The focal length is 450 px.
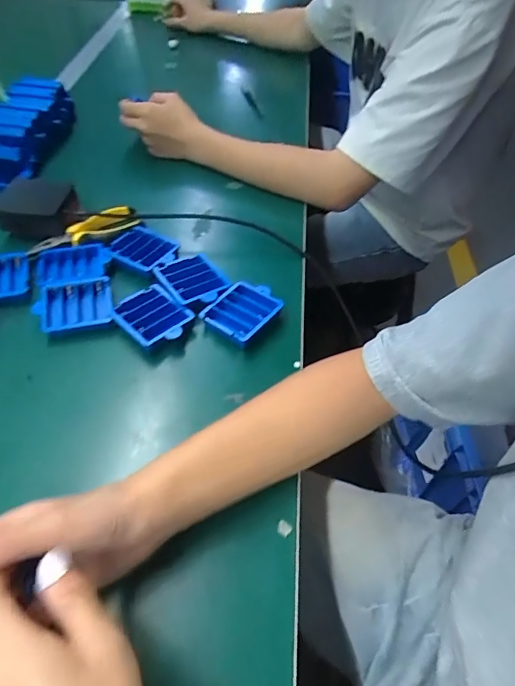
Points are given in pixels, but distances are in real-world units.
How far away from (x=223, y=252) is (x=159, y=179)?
0.565 ft

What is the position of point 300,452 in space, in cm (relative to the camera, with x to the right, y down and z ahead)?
(3.4, 8.7, 35.6)

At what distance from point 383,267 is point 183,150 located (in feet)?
1.362

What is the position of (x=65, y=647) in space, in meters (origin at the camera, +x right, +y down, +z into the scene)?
(-0.095, 0.150, 0.220)

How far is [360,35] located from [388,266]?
385mm

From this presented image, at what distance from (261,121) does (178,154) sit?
33.0 cm

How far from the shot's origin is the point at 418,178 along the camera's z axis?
605mm

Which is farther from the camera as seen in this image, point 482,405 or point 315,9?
point 315,9

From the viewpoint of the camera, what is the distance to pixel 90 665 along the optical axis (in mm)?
218

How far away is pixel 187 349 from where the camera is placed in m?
0.476

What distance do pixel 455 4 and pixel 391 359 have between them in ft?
1.404

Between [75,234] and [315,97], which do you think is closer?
[75,234]

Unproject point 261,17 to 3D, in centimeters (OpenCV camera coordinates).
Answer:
(1.0, -74.1, 101.5)

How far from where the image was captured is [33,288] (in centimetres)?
48.5

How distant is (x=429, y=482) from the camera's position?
88.3cm

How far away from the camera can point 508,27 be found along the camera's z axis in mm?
510

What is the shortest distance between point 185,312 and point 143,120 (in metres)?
0.351

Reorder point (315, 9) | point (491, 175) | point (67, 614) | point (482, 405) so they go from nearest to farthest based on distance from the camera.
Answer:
1. point (67, 614)
2. point (482, 405)
3. point (491, 175)
4. point (315, 9)

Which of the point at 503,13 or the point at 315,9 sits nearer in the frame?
the point at 503,13

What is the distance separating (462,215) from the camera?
2.645 ft

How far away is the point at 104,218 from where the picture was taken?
0.556m

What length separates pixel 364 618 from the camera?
0.443 meters

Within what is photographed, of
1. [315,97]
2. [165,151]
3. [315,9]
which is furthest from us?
[315,97]
